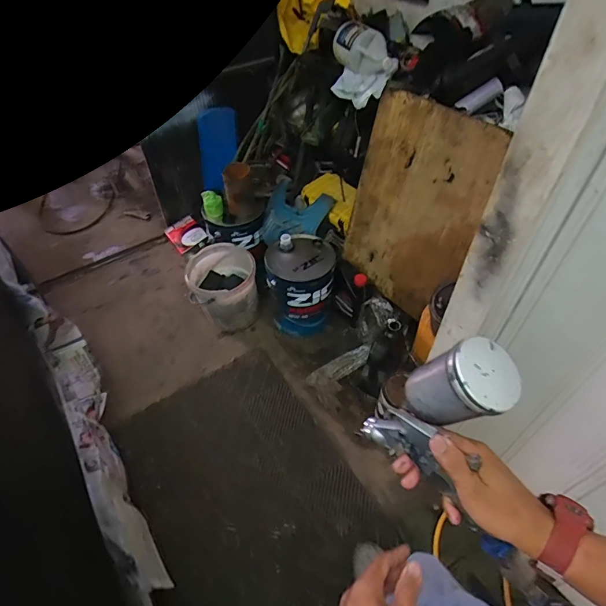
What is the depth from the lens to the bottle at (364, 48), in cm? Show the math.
Edges: (336, 60), (396, 60)
Physical size across the view ≈ 22.0 cm
Size in the image = 396 - 336 = 60 px
Focal length ≈ 410 px
Distance = focal length · physical size / size in the image = 410 · 22.0 / 60 = 150.3 cm
